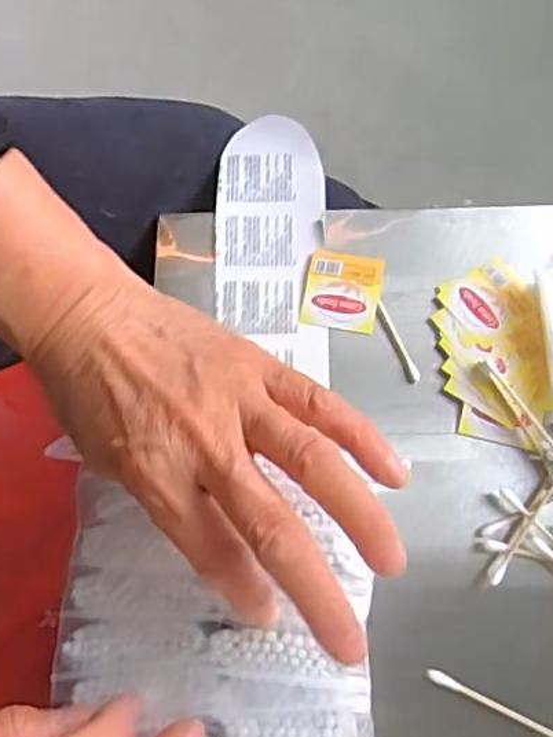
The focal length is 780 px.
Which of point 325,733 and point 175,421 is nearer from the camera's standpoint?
point 175,421

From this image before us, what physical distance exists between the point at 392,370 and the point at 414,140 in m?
0.650

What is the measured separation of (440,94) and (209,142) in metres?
0.604

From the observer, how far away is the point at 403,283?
0.425 metres

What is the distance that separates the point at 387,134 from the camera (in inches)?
39.19

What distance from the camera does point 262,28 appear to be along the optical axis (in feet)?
3.520

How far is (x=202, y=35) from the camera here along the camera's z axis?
1.133 m

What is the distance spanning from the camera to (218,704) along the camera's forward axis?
29.8 cm

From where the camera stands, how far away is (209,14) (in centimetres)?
112.0

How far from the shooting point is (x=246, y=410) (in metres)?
0.268

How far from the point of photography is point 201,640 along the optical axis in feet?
1.004

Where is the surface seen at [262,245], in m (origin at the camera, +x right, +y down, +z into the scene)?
(-0.008, -0.070, 0.437)

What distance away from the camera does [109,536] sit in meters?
0.322

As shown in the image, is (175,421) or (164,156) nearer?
(175,421)

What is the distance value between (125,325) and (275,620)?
0.127 meters

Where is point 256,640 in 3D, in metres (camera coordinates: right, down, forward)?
(-0.008, 0.104, 0.306)

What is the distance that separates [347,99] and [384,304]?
2.200ft

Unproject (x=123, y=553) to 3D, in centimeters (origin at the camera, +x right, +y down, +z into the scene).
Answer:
(-6.1, 7.4, 31.9)

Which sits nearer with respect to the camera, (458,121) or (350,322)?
(350,322)

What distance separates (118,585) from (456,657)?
330mm

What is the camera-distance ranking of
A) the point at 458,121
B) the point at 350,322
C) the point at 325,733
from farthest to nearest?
1. the point at 458,121
2. the point at 350,322
3. the point at 325,733

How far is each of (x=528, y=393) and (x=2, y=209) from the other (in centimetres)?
26.6

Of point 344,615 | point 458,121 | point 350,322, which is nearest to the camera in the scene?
point 344,615
